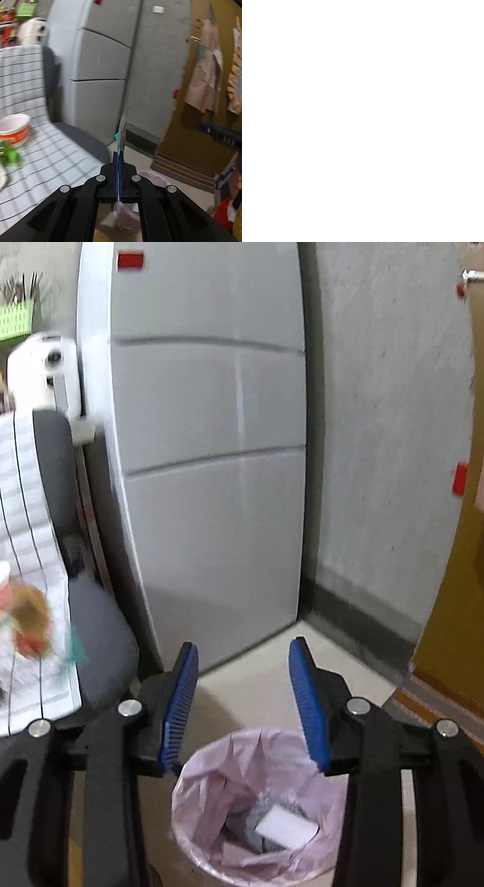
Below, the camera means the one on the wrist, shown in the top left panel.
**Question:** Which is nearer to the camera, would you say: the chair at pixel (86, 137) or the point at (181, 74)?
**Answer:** chair at pixel (86, 137)

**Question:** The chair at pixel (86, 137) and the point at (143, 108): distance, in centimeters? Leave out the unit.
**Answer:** 71.0

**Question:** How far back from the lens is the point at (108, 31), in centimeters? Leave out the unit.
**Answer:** 51.5

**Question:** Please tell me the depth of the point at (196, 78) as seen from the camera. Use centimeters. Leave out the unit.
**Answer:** 56.2

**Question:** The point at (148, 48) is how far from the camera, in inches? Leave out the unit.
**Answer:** 31.0

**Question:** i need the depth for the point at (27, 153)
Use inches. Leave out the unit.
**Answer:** 10.6

